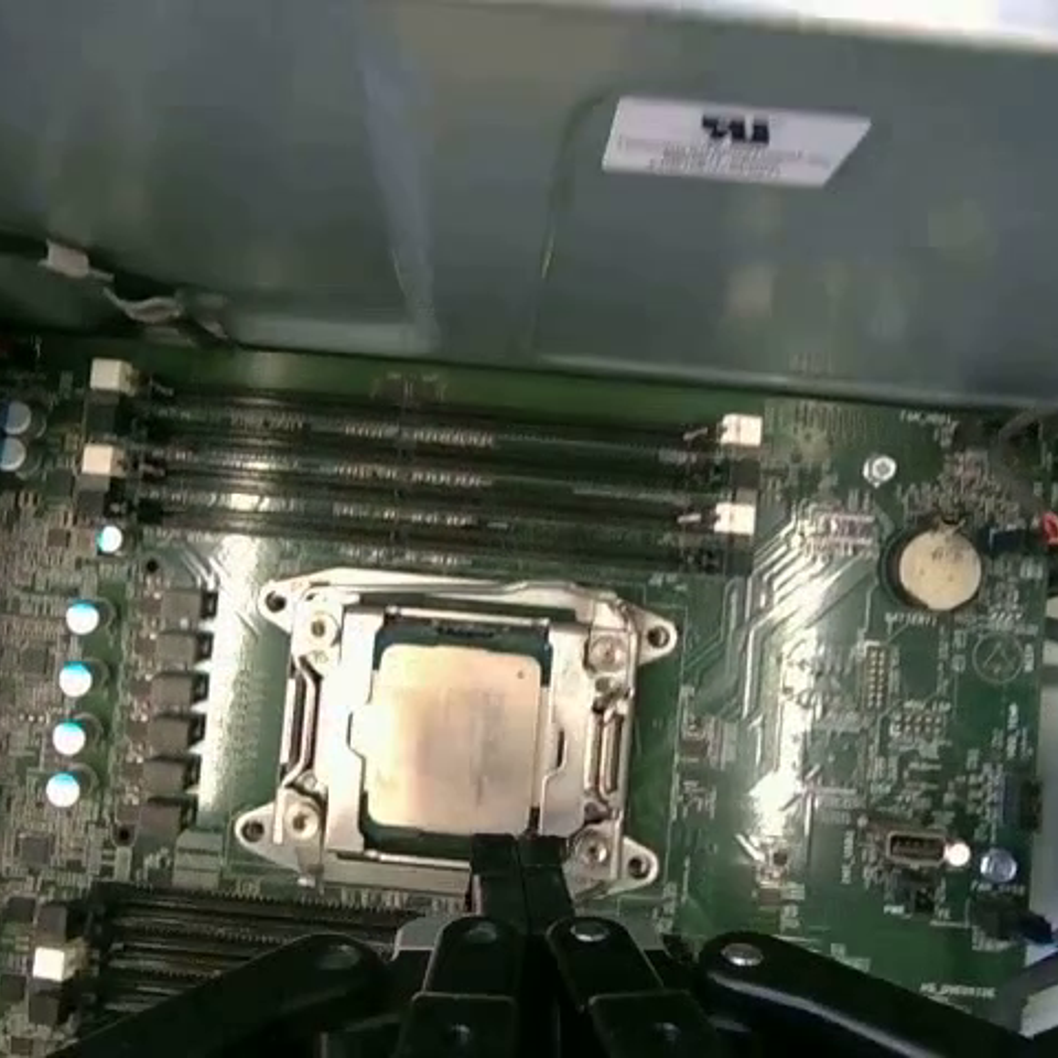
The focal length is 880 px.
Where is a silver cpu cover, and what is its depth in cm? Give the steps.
Location: (457, 710)
Endpoints: (285, 719), (630, 748)
Apparent span = sqrt((630 - 285)^2 + (748 - 719)^2) = 346 px
True span ≈ 8.3 cm
Depth = focal length * true span / apparent span = 880 * 8.3 / 346 = 21.1 cm
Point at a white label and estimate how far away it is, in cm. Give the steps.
Location: (668, 137)
Endpoints: (611, 132), (849, 153)
Apparent span = sqrt((849 - 611)^2 + (153 - 132)^2) = 239 px
True span ≈ 2.9 cm
Depth = focal length * true span / apparent span = 880 * 2.9 / 239 = 10.7 cm
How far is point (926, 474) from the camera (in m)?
0.22
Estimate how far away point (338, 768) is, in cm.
20.7
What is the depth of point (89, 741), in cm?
21.0
